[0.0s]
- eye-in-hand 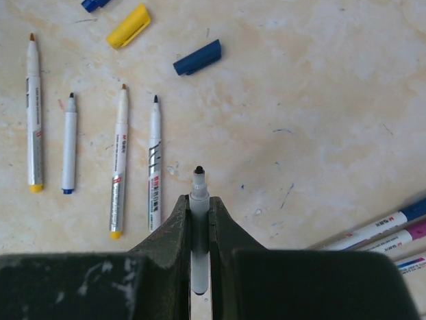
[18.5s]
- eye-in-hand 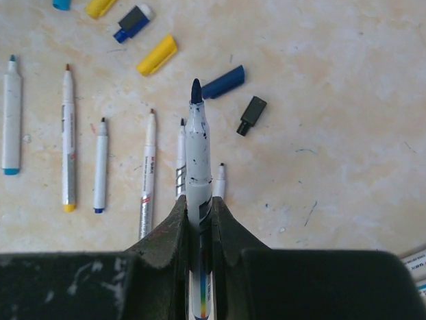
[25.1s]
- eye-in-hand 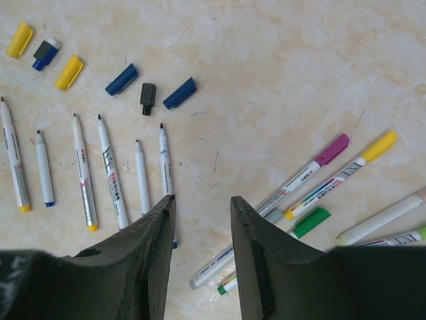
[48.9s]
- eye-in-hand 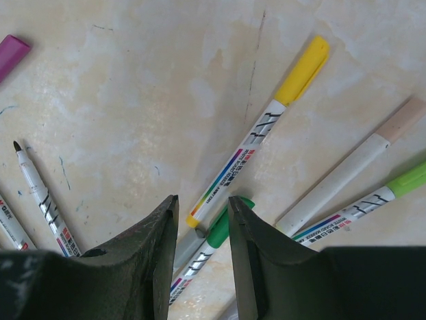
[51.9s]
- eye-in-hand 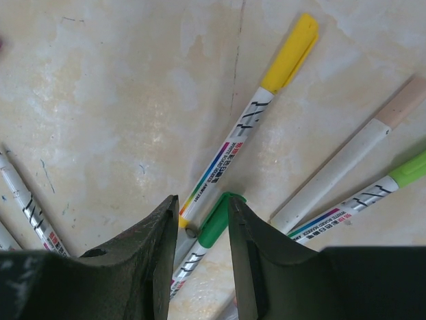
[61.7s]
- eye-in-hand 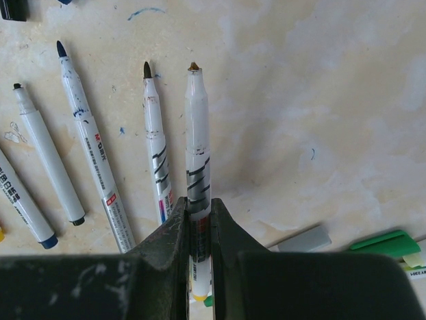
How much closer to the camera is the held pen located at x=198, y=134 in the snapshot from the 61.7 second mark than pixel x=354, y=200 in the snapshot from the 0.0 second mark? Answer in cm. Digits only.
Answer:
13.2
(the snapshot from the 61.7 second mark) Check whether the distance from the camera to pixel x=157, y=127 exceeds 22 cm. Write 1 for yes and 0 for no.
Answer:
0
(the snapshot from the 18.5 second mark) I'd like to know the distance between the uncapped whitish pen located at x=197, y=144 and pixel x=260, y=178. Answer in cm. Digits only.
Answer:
15.3
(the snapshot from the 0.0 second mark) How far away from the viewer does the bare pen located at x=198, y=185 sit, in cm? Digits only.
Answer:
12.5
